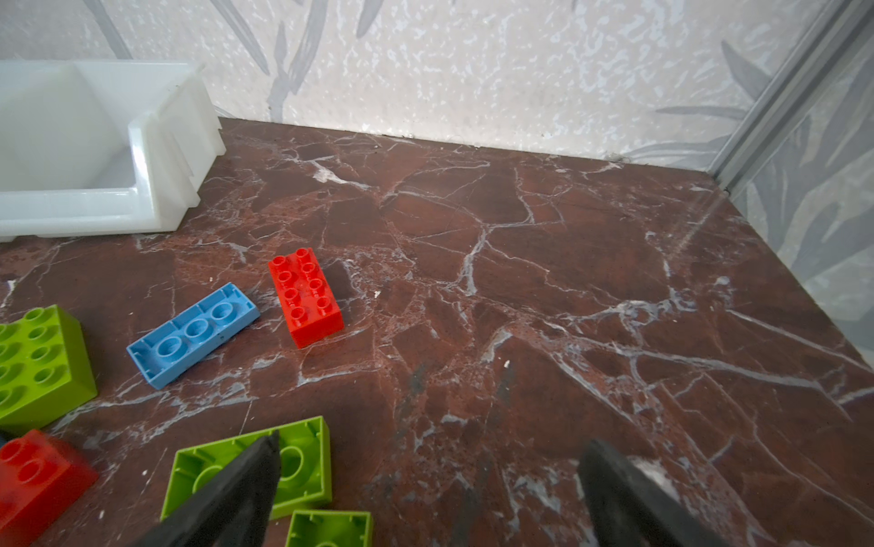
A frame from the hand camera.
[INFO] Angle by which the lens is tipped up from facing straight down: 43 deg
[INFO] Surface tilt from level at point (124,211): 45 deg
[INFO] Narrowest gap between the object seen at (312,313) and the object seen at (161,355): 0.015 m
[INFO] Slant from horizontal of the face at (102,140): 88 deg
